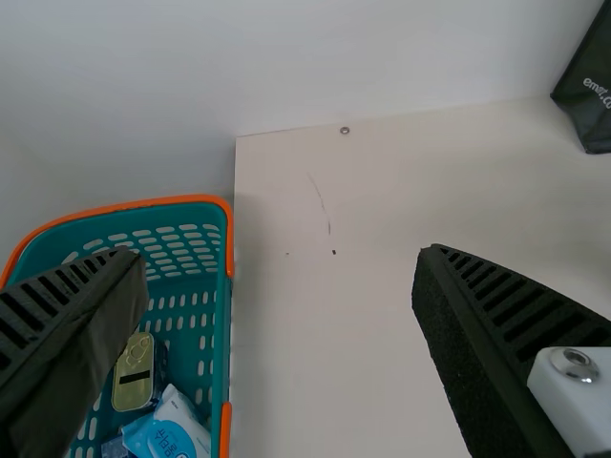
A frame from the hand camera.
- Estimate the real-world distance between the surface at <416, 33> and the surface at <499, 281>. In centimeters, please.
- 46.3 cm
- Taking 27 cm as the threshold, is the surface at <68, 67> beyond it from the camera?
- yes
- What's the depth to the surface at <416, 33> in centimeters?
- 46.8 cm
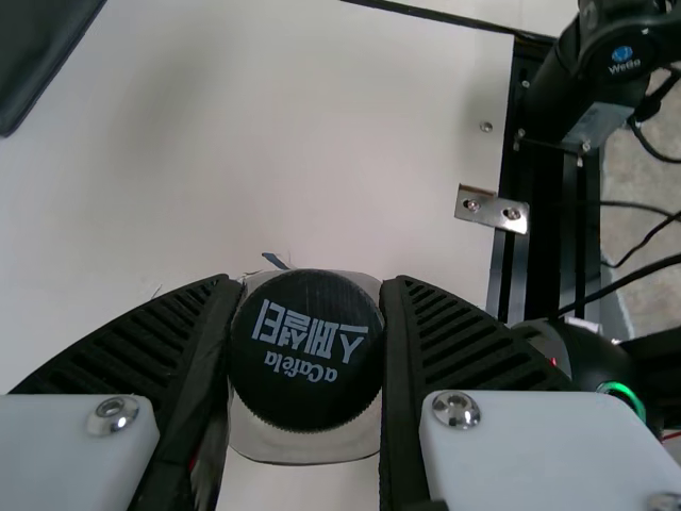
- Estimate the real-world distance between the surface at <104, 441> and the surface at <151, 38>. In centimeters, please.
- 51.0 cm
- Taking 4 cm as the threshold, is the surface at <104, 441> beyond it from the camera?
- yes
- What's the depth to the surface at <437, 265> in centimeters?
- 37.8 cm
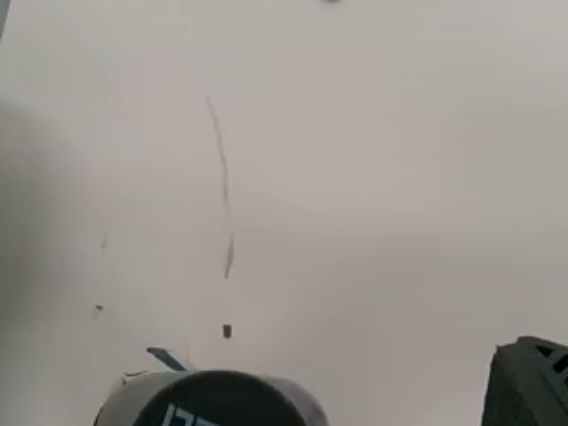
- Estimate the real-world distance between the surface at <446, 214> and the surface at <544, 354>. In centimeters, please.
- 26.6 cm
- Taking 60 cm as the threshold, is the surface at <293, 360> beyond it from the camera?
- no
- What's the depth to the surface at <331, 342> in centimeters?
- 33.5 cm
